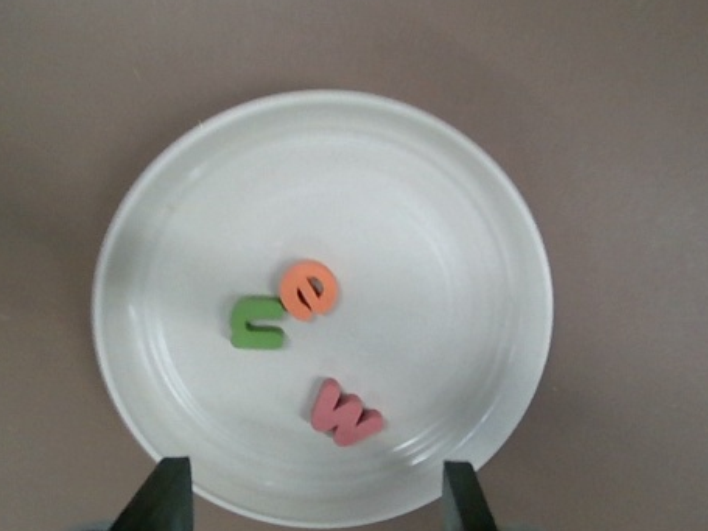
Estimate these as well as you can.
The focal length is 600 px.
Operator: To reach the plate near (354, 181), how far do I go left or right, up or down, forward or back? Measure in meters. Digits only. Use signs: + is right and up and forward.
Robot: [0.009, 0.086, 0.113]
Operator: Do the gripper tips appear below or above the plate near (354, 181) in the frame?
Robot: below
